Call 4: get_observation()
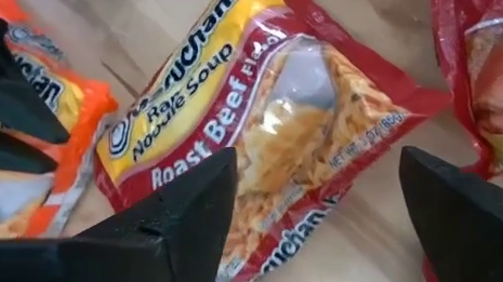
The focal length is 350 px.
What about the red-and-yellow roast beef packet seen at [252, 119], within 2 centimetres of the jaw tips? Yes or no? no
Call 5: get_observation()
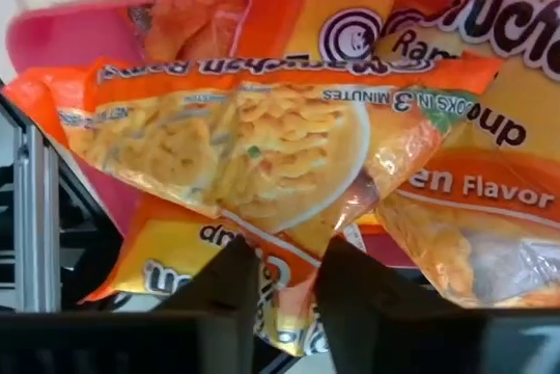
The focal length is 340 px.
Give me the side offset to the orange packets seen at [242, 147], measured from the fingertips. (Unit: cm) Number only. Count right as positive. -1.5
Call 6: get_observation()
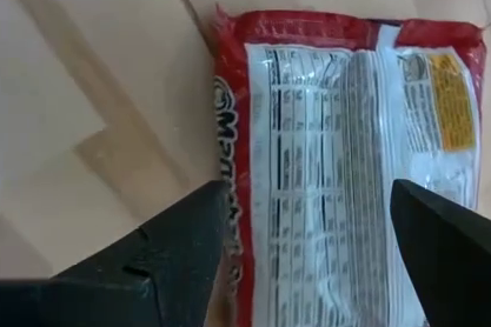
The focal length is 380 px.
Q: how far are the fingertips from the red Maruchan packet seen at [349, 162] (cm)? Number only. 3.2
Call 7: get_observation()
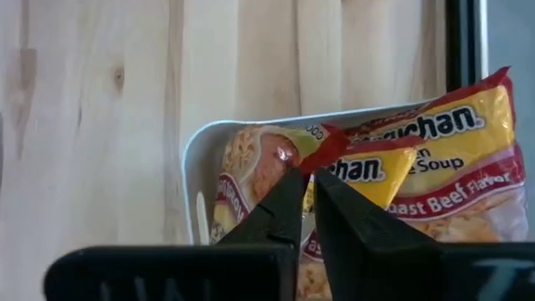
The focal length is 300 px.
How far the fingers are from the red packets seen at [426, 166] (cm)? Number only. 9.7
